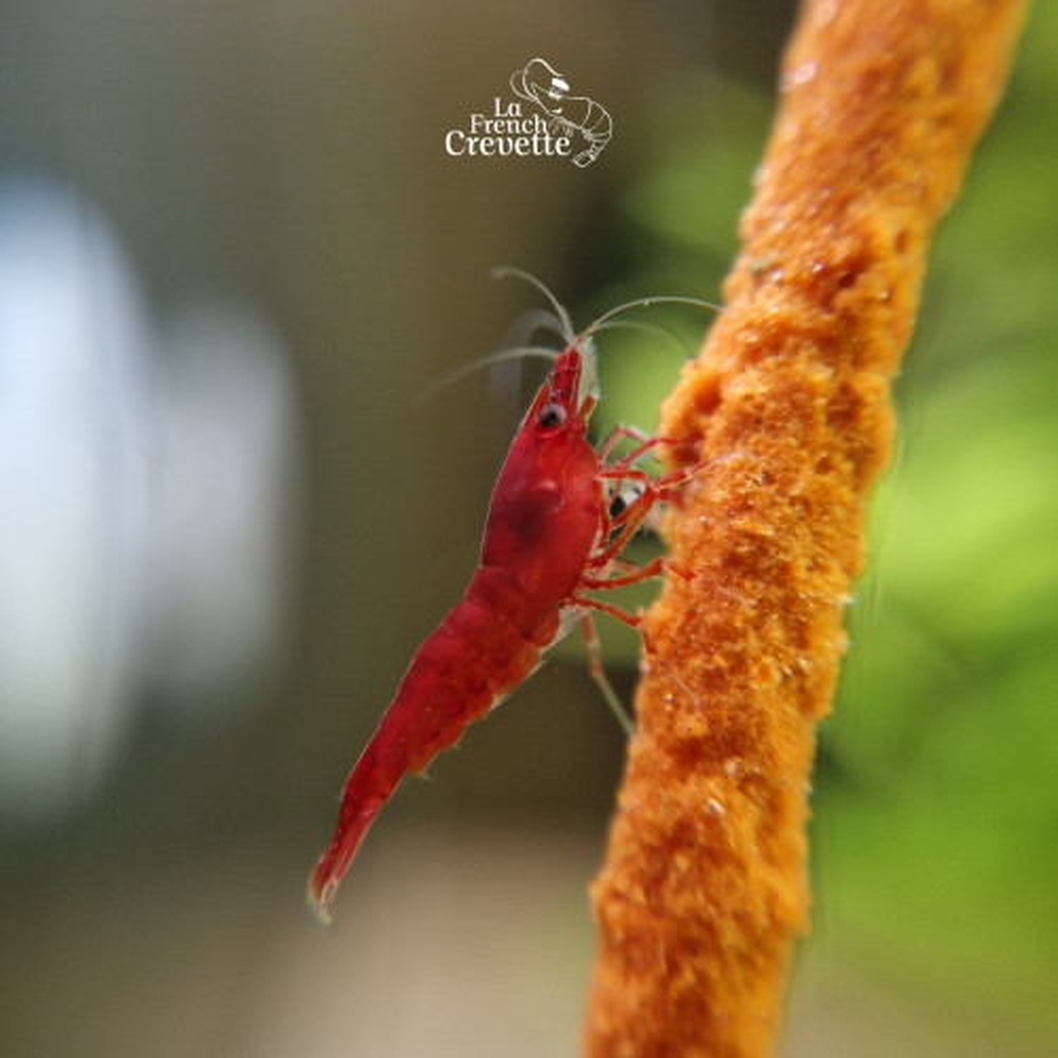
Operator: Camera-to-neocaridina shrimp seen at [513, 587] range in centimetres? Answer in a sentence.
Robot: The estimated depth of the neocaridina shrimp seen at [513, 587] from the camera is 4.1 cm.
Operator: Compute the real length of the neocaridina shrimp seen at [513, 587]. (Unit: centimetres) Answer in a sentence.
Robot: Based on the photo, the length of the neocaridina shrimp seen at [513, 587] is estimated at 2.6 cm.
